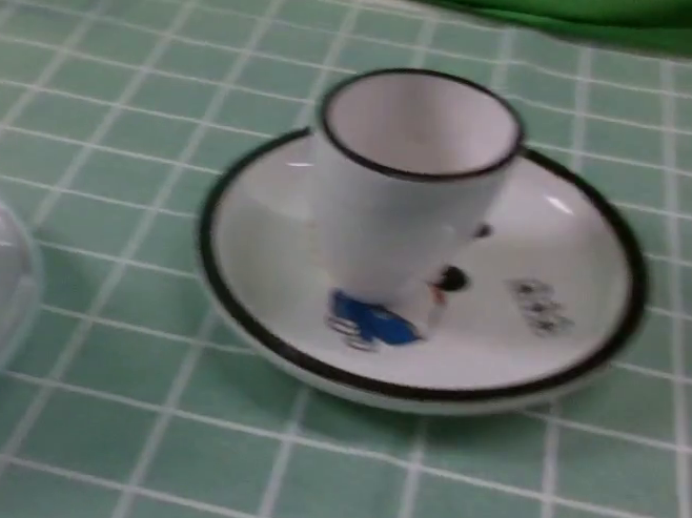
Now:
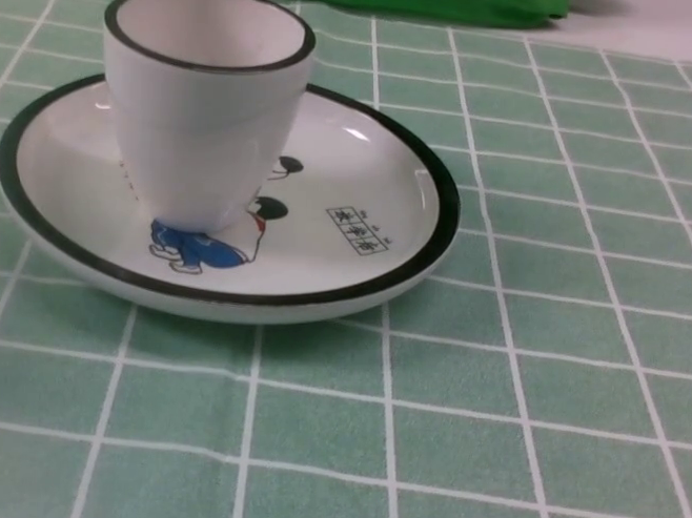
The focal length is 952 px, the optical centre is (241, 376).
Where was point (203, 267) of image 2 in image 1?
[378, 344]
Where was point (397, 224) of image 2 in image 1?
[581, 304]
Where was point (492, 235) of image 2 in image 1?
[680, 316]
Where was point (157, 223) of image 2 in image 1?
[338, 293]
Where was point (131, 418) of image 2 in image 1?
[295, 501]
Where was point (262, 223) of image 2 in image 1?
[442, 296]
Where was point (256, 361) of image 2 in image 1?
[419, 447]
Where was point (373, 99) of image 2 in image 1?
[575, 147]
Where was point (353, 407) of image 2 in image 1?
[512, 501]
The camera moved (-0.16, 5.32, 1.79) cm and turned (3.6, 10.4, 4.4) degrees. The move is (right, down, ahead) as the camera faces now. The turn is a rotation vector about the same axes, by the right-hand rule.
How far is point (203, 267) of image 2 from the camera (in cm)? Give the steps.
Same point in image 1: (378, 344)
Lens distortion: small
Corrected for the turn = (378, 344) rotated by (-3.6, -10.4, -4.4) degrees = (204, 400)
Shift in y = 400 - 267 = 133 px
Pixels from centre = 400 - 376 = 24 px
Depth = (focal length * move down - pixels from centre * move ahead) / shift = (952 * 5.32 - 24 * 1.79) / 133 = (5064.64 - 42.96) / 133 = 5021.68 / 133 = 37.8 cm
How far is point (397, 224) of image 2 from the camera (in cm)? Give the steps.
Same point in image 1: (581, 304)
Lens distortion: small
Corrected for the turn = (581, 304) rotated by (-3.6, -10.4, -4.4) degrees = (392, 348)
Shift in y = 348 - 224 = 124 px
Pixels from centre = 348 - 376 = -28 px
Depth = (focal length * move down - pixels from centre * move ahead) / shift = (952 * 5.32 - (-28) * 1.79) / 124 = (5064.64 - (-50.12)) / 124 = 5114.76 / 124 = 41.2 cm
